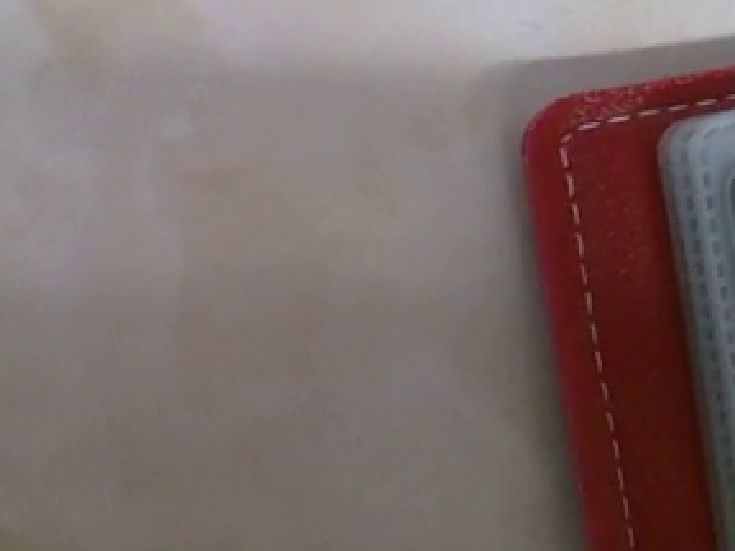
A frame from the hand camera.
- How far off is the surface at (519,478) from whoever took this picture in cm? Round it.
- roughly 11 centimeters
- How much distance lies between the surface at (345,205) and the surface at (233,503), point to point in cm? Round it.
- roughly 3 centimeters
- depth of the surface at (233,503)
In cm, please. Round it.
- roughly 10 centimeters
- Is the surface at (345,205) out past 20 centimeters from the camera? (Y/N)
- N
- What depth does the camera see the surface at (371,131) at in cm? Round it.
- roughly 10 centimeters
- Less than 18 centimeters from the camera: is that where the surface at (343,419) is? (Y/N)
- Y
